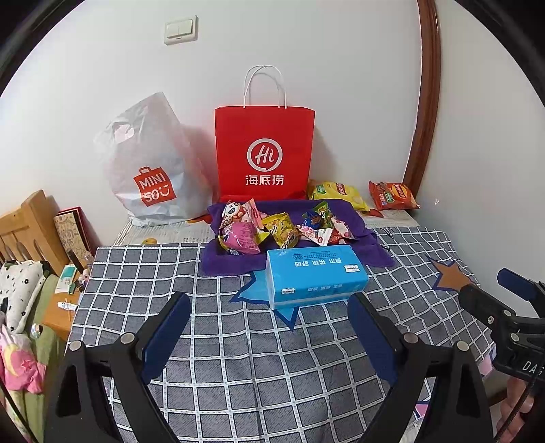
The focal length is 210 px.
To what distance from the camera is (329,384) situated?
21.5 cm

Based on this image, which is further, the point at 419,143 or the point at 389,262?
the point at 419,143

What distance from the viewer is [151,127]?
0.328 m

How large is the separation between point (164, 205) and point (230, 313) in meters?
0.313

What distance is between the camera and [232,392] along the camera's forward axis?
206mm

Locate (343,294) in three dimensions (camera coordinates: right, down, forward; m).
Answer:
(0.123, 0.096, 0.321)

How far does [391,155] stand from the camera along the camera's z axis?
628mm

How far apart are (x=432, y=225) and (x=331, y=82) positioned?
606 mm

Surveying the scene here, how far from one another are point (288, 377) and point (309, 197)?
0.457 m

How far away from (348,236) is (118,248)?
500 mm

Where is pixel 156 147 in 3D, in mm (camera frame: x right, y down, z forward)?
(-234, -184, 362)

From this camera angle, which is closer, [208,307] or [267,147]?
[208,307]

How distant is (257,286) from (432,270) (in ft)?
1.323

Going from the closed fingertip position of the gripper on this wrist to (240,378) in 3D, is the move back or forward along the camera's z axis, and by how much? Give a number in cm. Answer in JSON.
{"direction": "forward", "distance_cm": 9.2}

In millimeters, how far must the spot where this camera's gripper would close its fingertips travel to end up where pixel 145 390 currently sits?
96

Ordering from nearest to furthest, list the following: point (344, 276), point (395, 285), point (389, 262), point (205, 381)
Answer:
point (205, 381)
point (344, 276)
point (395, 285)
point (389, 262)

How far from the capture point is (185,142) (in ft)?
1.368

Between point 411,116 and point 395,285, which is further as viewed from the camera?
point 411,116

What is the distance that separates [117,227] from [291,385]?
750 millimetres

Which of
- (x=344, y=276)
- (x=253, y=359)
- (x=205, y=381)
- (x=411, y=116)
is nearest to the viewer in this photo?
(x=205, y=381)

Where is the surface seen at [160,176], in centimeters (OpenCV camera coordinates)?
(-24.4, -13.5, 41.3)

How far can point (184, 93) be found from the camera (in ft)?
1.396

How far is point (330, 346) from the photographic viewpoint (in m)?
0.265

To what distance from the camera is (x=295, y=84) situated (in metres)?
0.459

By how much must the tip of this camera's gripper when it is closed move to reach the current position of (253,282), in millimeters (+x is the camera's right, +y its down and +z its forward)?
(-27, 46, 231)

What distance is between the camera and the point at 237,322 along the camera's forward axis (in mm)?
295

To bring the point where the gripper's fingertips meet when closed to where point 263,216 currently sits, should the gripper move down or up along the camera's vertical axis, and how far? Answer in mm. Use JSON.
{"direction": "up", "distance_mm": 78}
